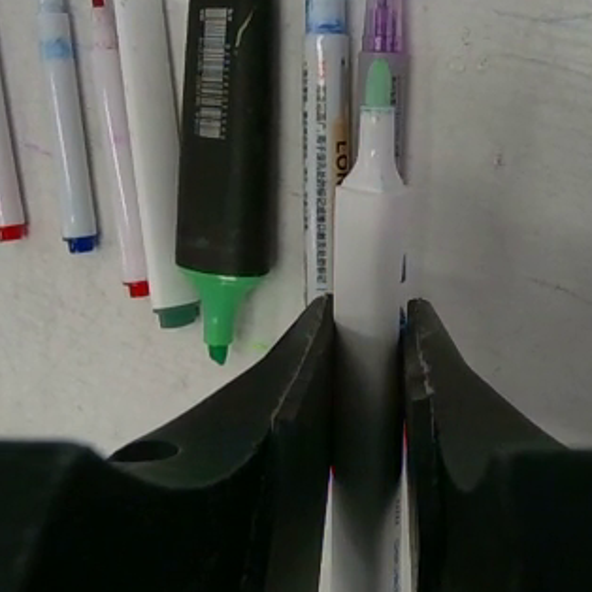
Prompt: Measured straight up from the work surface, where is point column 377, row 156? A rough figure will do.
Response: Roughly 48 millimetres

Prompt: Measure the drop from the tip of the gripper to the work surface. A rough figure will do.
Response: Roughly 37 millimetres

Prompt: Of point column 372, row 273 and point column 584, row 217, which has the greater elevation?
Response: Point column 372, row 273

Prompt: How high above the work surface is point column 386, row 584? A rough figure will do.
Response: Roughly 55 millimetres

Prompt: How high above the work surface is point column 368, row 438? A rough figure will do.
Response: Roughly 55 millimetres

